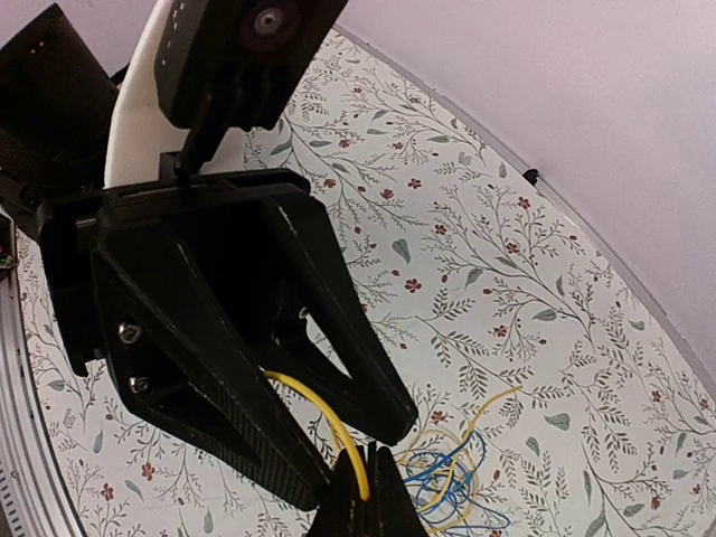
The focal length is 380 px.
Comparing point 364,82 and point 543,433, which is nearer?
point 543,433

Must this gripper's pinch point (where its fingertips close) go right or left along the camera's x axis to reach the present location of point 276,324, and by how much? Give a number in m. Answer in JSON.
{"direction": "left", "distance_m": 0.030}

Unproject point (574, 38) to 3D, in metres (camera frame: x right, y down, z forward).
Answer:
(0.238, -0.252, 0.325)

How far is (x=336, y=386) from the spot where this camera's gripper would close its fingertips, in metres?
0.029

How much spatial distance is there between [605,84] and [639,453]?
0.411 meters

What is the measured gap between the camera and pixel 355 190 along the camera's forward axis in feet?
1.541

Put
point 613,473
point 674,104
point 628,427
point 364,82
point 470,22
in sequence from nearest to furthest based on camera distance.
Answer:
1. point 674,104
2. point 613,473
3. point 628,427
4. point 470,22
5. point 364,82

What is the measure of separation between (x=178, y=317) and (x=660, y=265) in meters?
0.513

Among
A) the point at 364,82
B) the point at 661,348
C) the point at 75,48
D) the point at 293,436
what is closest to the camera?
the point at 293,436

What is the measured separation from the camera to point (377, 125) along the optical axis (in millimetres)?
526

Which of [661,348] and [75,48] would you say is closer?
[75,48]

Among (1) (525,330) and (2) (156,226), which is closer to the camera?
(2) (156,226)

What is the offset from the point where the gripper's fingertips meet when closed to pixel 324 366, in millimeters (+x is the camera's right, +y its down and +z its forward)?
(-13, -18, 33)

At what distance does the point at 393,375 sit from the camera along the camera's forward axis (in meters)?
0.097

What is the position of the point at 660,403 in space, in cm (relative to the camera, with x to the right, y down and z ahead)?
(35.5, 16.2, 33.2)

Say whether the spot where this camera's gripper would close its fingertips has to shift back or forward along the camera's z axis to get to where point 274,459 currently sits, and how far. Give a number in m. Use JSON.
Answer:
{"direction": "back", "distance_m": 0.021}

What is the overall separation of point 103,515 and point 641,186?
709 millimetres

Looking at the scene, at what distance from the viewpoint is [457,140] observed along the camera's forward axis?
20.12 inches

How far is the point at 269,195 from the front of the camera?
0.381ft

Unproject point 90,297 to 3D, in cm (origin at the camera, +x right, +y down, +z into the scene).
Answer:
(-7.8, 0.9, 9.1)

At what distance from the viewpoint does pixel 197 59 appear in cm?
6.8

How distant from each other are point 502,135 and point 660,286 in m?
0.311

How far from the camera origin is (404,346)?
1.242 feet

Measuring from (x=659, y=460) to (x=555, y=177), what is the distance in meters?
0.390

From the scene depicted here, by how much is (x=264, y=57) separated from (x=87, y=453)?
0.452m

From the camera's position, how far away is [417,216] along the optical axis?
45.1 cm

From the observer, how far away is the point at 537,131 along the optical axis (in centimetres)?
45.7
